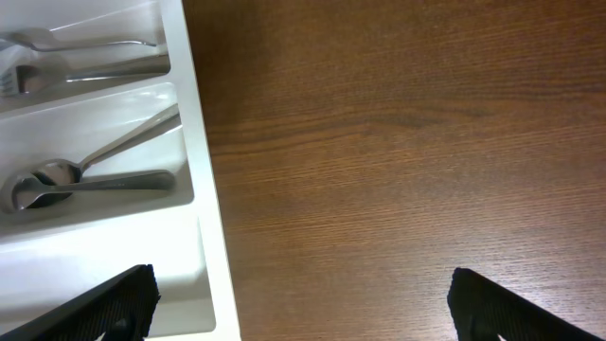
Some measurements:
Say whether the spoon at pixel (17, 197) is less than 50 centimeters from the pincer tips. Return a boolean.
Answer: True
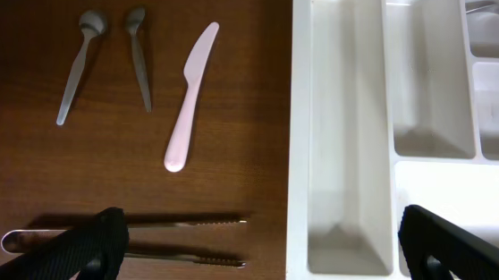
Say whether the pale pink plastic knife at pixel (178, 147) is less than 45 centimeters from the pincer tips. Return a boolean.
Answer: True
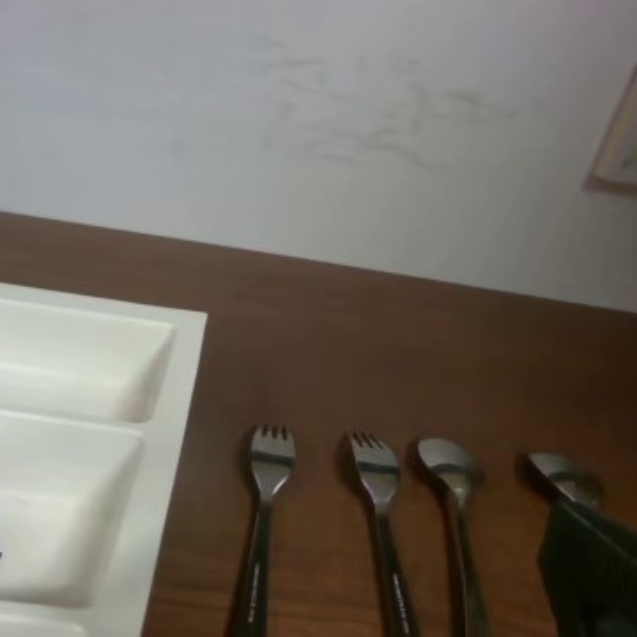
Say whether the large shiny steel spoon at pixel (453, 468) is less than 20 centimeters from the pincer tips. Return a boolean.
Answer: False
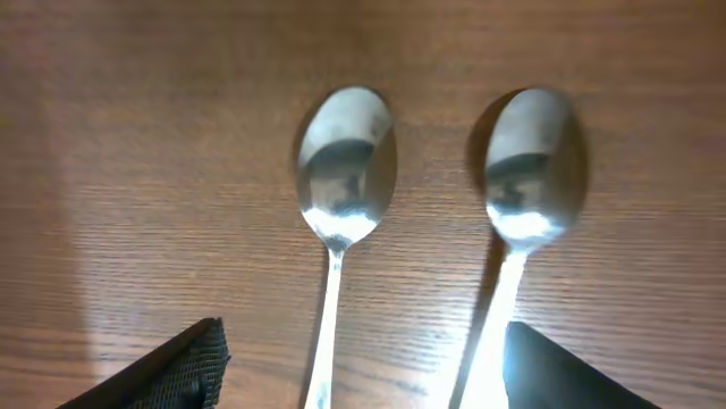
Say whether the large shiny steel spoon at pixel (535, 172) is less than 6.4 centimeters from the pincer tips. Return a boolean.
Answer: False
